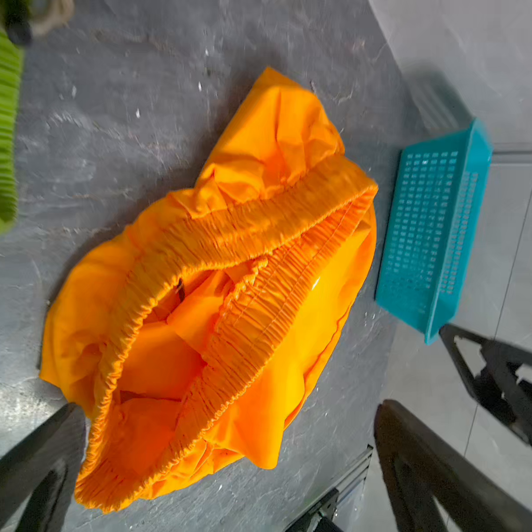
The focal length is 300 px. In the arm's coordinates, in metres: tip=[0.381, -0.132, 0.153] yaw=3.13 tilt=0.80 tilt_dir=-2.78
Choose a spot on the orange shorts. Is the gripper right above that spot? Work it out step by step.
Orange shorts: at (211, 295)
Spot straight below the gripper: (82, 308)
Error right in the image ≈ 0.075 m
Error up in the image ≈ 0.000 m
Image right, in the arm's axes = (cos(yaw), sin(yaw)) = (cos(3.13), sin(3.13)) = (-1.000, 0.012)
Image up, in the arm's axes = (-sin(yaw), cos(yaw)) = (-0.012, -1.000)
Move = error right × image right + error up × image up = 0.075 × (-1.000, 0.012) + 0.000 × (-0.012, -1.000) = (-0.075, 0.001) m
Goal = tip + move = (0.381, -0.132) + (-0.075, 0.001) = (0.306, -0.131) m
Length of the move = √((-0.075)² + 0.001²) = 0.075 m
Lined up (within 0.02 m)? 0.075 ≥ 0.02, so no
